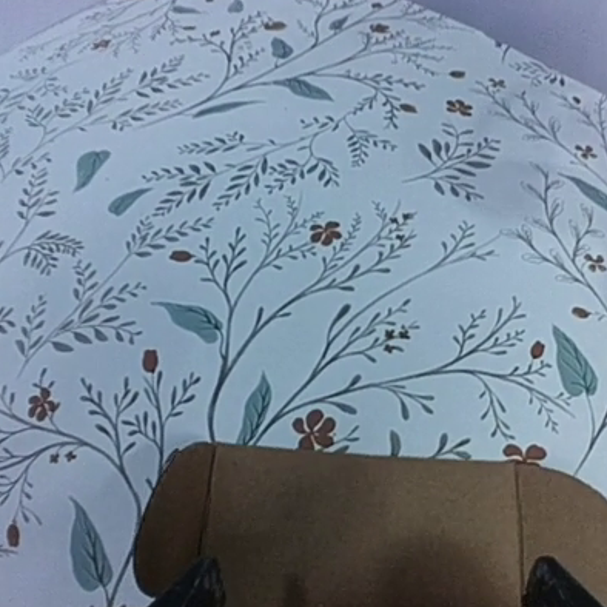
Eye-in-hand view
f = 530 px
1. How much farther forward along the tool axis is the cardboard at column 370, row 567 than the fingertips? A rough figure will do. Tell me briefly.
Something like 2 inches.
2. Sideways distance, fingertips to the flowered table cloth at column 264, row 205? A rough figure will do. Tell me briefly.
That's 2 inches left.
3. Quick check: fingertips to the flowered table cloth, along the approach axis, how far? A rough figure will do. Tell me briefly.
Estimated 7 inches.
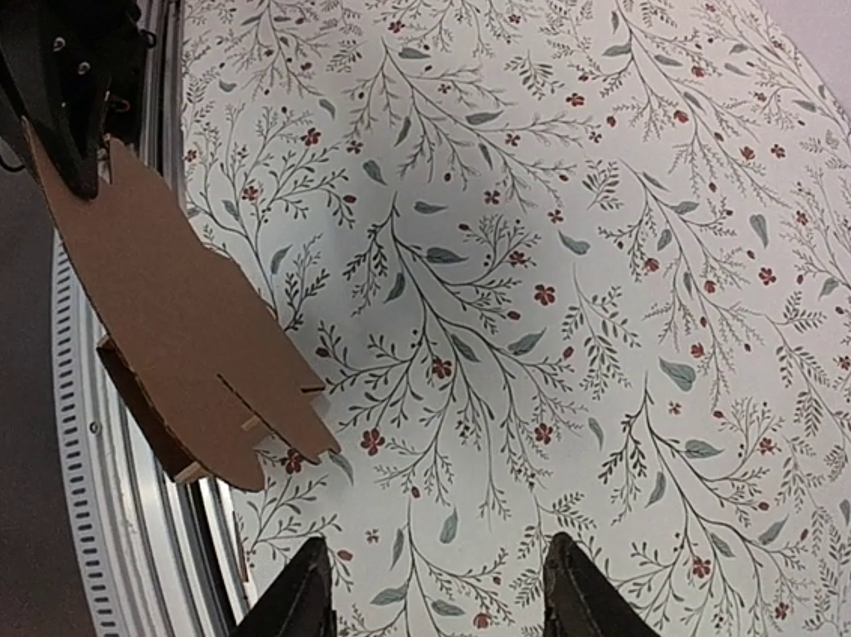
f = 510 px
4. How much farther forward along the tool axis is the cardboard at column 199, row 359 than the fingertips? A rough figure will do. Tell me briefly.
Something like 3 inches.
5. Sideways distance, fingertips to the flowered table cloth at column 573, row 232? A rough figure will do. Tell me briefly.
That's 5 inches right.
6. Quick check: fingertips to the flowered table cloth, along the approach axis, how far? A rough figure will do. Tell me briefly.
Estimated 13 inches.
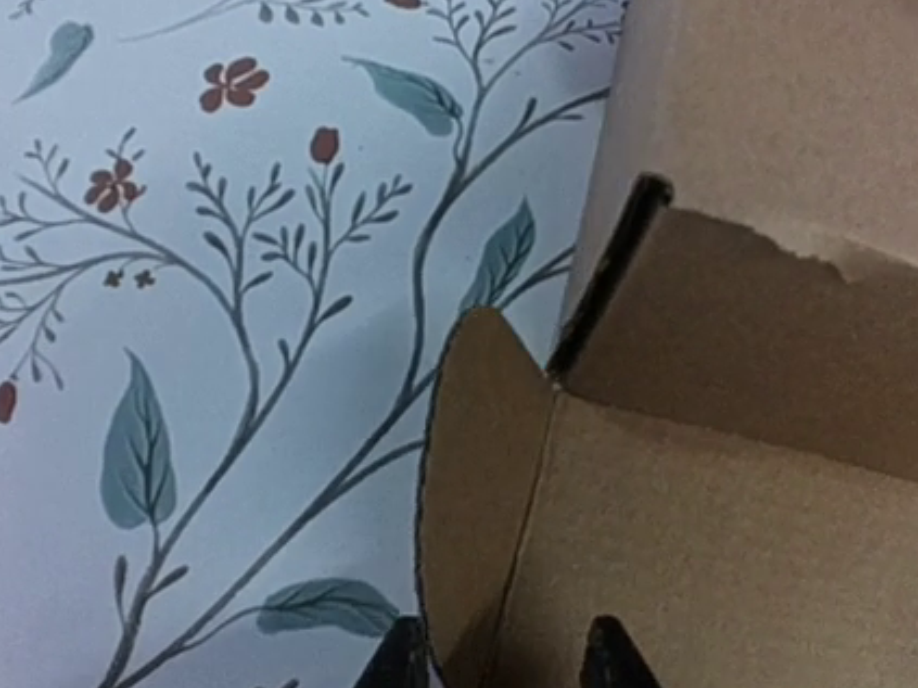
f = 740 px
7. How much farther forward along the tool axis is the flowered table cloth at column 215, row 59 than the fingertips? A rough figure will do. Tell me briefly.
Something like 4 inches.
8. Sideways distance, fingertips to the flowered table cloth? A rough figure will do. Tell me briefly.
That's 3 inches left.
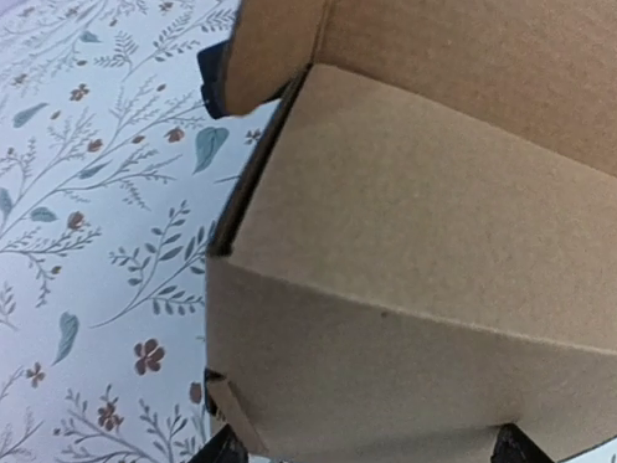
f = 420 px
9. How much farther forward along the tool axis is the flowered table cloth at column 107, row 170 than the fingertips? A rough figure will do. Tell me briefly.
Something like 6 inches.
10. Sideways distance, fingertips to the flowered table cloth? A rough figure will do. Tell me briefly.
That's 6 inches left.
